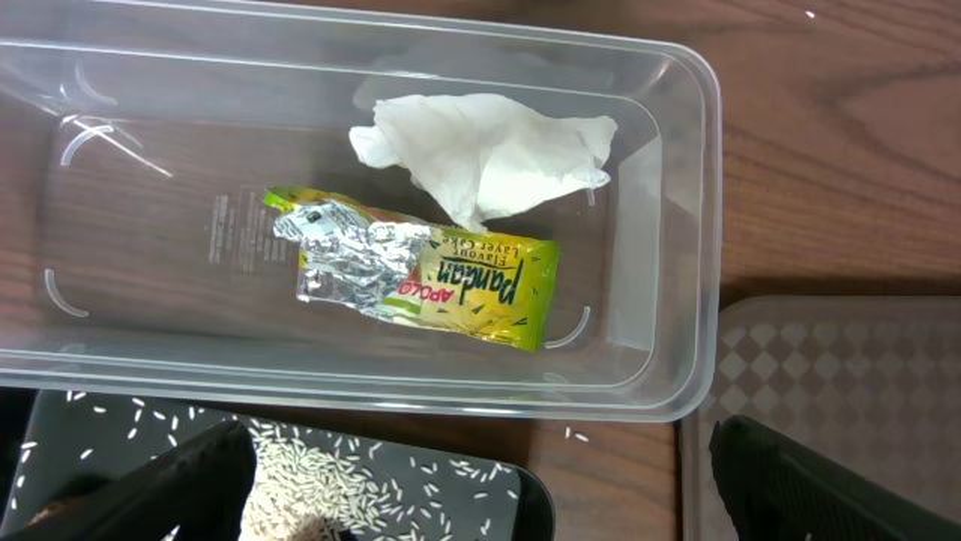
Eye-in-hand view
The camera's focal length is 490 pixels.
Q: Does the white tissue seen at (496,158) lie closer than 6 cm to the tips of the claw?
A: no
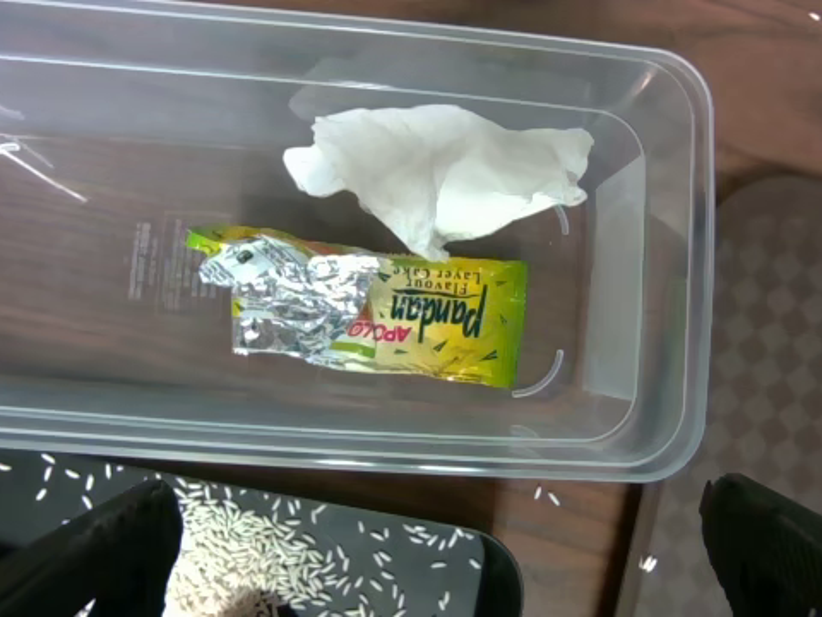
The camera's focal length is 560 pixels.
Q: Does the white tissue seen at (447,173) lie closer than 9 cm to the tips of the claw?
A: no
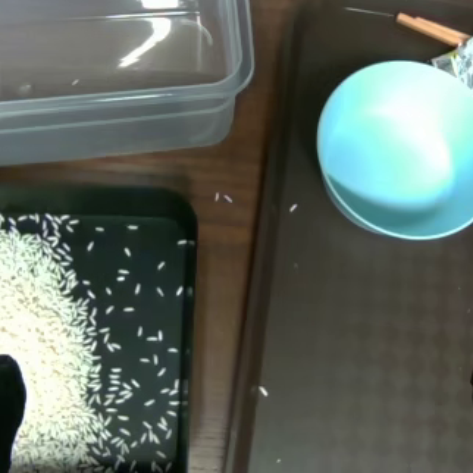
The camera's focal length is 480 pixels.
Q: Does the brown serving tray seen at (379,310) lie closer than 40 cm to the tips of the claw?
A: yes
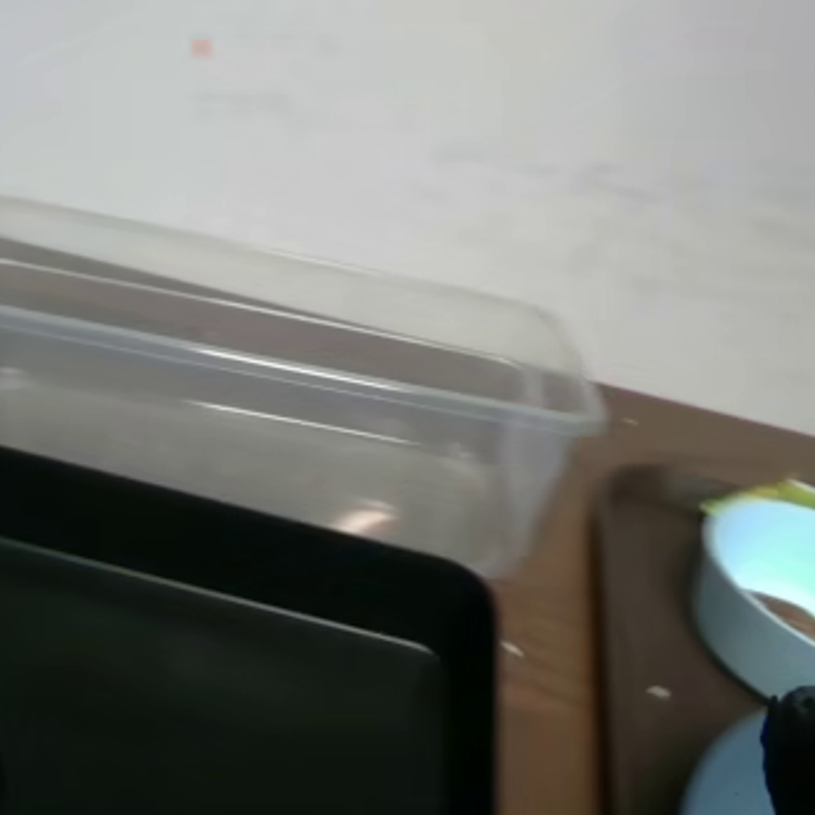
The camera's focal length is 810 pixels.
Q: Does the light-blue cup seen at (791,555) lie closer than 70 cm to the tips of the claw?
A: yes
